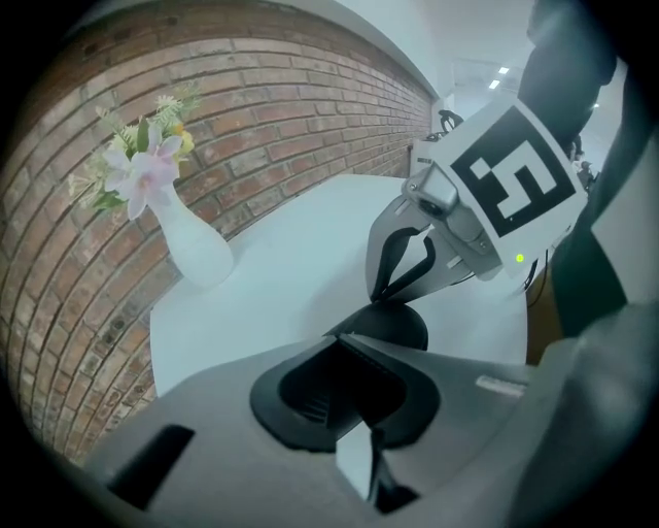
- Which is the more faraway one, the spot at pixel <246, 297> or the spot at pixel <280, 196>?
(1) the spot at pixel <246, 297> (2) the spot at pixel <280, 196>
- 2
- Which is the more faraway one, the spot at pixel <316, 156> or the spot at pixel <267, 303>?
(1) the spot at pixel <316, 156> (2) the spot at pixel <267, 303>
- 1
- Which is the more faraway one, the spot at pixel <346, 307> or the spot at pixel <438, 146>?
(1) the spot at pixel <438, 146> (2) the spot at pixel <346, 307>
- 2
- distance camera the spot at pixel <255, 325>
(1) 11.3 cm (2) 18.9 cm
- 2
